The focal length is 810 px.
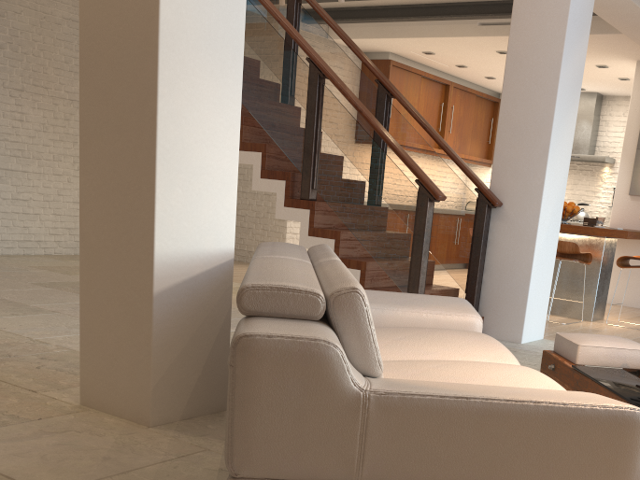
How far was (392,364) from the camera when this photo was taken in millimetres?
2930

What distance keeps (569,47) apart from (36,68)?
19.2 feet

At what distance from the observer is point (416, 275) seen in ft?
18.7

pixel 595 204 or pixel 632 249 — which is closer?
pixel 632 249

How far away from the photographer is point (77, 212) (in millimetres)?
10023

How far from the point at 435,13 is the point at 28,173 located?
4.74 m

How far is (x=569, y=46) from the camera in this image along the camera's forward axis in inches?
244

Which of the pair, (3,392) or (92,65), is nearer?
(92,65)

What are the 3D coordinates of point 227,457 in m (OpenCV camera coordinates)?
(-0.24, 0.54, 2.02)

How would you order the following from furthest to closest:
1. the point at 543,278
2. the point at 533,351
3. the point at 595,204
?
the point at 595,204, the point at 543,278, the point at 533,351

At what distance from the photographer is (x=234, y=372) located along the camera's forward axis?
200 centimetres

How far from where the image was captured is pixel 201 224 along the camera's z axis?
3442mm

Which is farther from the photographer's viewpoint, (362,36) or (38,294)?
(362,36)

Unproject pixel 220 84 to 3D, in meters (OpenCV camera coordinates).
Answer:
(-0.38, -0.59, 3.47)

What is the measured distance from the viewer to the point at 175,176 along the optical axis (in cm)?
331

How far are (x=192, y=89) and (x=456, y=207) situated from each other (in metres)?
3.58

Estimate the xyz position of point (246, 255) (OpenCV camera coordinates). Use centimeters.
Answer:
(-97, 22, 1103)

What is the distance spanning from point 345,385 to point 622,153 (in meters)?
8.84

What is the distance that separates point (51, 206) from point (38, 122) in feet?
2.93

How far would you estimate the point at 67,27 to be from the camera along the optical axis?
9.83 m

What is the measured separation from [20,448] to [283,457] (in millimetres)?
1359

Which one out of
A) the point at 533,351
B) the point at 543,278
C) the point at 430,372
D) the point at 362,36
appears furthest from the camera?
the point at 362,36

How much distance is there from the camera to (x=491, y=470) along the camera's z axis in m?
2.03
